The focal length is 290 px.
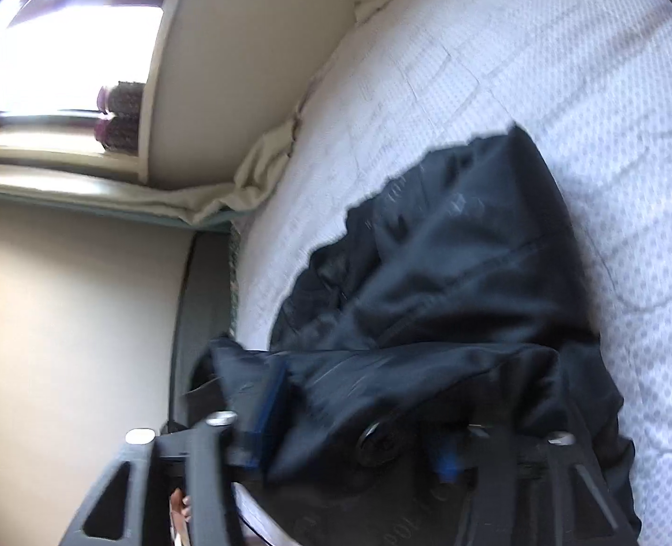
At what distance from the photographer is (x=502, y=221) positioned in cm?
11.5

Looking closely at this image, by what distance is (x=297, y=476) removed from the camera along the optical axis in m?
0.07

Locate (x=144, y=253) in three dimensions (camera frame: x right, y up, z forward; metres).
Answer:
(-0.838, 0.099, 1.078)

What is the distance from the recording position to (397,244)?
24.1 cm

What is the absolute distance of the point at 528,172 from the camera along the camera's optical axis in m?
0.11

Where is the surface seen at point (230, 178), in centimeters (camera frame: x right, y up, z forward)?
(-39.9, 36.2, 101.3)

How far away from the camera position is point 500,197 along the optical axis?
11.8 cm

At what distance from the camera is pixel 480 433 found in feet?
0.20

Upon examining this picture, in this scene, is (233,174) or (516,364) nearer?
(516,364)

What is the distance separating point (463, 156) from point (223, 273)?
1.17 metres

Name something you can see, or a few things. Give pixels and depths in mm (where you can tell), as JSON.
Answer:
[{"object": "crumpled cream sheet", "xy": [258, 177], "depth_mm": 882}, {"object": "mattress", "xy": [563, 74]}]

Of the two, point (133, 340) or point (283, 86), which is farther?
point (133, 340)

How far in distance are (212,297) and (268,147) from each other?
0.65 m

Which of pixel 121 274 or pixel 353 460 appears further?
pixel 121 274

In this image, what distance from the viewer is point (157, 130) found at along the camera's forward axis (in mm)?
772

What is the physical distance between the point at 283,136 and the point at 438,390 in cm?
83.6

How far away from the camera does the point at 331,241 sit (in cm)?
38.9

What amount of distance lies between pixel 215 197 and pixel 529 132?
1.00 m
